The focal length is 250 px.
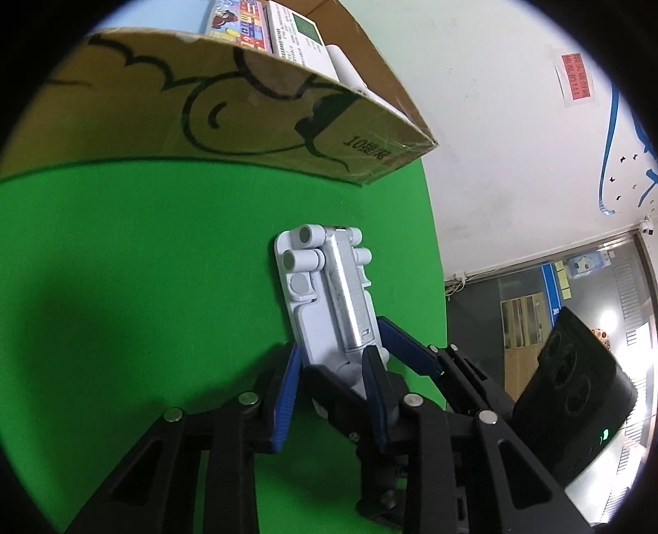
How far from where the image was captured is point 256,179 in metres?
0.147

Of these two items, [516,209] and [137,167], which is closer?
[137,167]

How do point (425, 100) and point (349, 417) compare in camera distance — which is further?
point (425, 100)

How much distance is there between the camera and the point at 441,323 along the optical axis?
1.046 ft

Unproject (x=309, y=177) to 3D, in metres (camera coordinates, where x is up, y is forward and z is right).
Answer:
(0.082, 0.184, -0.016)

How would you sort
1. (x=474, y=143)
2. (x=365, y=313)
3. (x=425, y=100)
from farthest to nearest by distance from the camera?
(x=474, y=143) > (x=425, y=100) > (x=365, y=313)

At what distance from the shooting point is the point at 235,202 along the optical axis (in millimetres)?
133

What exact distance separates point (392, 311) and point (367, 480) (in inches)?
6.32

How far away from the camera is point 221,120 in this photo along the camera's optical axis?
0.091m

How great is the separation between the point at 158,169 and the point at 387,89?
0.700ft

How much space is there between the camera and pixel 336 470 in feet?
0.463

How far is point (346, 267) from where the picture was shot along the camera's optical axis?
0.145 metres

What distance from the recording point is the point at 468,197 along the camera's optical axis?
4.025ft

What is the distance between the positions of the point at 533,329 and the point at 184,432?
225.2 cm

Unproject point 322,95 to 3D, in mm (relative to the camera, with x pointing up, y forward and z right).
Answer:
(89, 95, -4)

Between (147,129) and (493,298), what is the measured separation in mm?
2362

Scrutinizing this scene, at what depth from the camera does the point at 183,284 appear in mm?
104

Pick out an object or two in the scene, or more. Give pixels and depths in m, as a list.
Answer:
- cardboard box [246, 123]: 0.101 m
- white phone stand [329, 296]: 0.145 m
